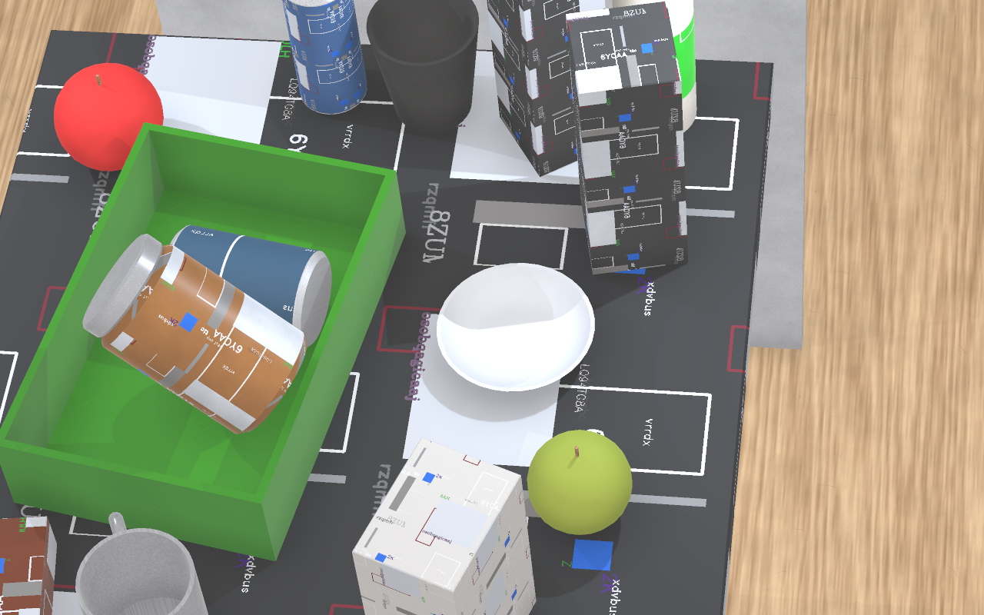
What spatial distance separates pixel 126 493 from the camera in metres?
2.139

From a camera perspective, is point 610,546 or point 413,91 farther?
point 413,91

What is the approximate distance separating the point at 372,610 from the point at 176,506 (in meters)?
0.191

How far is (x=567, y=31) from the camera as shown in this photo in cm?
216.3

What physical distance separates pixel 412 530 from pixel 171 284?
10.03 inches

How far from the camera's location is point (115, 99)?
2321 mm

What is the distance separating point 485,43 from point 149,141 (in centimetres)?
59.8

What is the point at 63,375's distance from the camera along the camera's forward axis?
2228mm

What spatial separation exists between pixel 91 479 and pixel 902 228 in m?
1.335

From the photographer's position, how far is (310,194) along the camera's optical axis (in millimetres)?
2306

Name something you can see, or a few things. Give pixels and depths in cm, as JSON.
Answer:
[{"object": "bowl", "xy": [515, 327], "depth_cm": 225.5}, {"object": "jar", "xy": [195, 334], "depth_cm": 208.3}]

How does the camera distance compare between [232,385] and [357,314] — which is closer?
[232,385]

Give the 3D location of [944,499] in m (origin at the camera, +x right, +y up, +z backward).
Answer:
(0.449, -0.190, -3.045)

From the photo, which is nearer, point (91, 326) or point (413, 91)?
point (91, 326)

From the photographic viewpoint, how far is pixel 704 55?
281.1cm

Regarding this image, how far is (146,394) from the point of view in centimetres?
224.4

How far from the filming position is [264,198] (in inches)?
91.65

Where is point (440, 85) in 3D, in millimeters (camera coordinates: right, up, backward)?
(-39, 168, -2319)
